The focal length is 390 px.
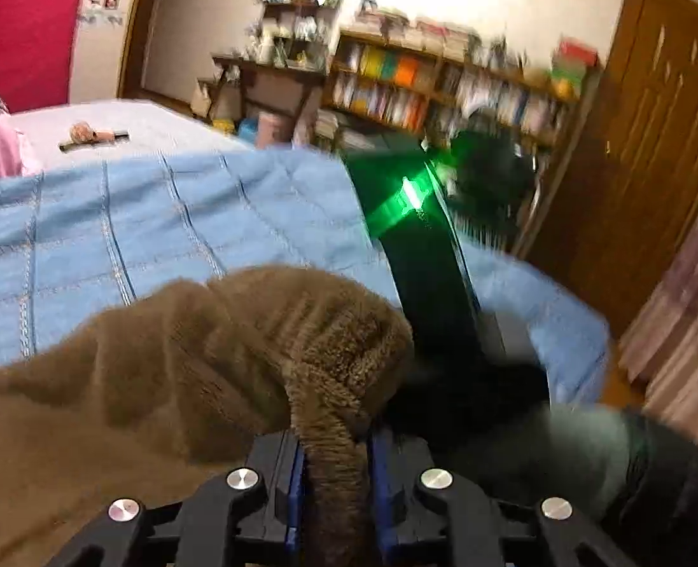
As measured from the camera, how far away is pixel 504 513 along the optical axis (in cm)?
7.0

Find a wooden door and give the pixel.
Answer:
(651,139)

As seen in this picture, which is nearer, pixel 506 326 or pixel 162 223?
pixel 506 326

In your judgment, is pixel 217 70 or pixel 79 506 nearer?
pixel 79 506

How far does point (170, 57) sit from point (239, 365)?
5.393 m

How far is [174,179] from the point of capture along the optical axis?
2.188 feet

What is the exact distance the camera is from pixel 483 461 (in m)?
0.148

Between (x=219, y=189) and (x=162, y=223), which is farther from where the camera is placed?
(x=219, y=189)

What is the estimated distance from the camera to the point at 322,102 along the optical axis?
2.602 metres

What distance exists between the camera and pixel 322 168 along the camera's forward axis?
0.904 m

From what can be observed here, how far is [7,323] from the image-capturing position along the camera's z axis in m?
0.305

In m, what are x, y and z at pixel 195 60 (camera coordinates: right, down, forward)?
(-1.719, -2.573, 3.703)

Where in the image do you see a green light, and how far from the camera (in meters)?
(412, 196), 0.139 meters

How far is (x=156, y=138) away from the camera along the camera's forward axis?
1.504m

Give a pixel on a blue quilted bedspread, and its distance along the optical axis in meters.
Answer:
(27, 253), 0.407 meters

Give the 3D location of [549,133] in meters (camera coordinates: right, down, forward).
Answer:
(1.066, -0.809, 1.785)

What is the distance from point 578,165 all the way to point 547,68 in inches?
22.62

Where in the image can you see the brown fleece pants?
(193, 368)

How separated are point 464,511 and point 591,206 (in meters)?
2.319

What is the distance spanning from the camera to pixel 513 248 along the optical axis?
181.8 centimetres

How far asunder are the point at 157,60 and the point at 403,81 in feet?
13.265
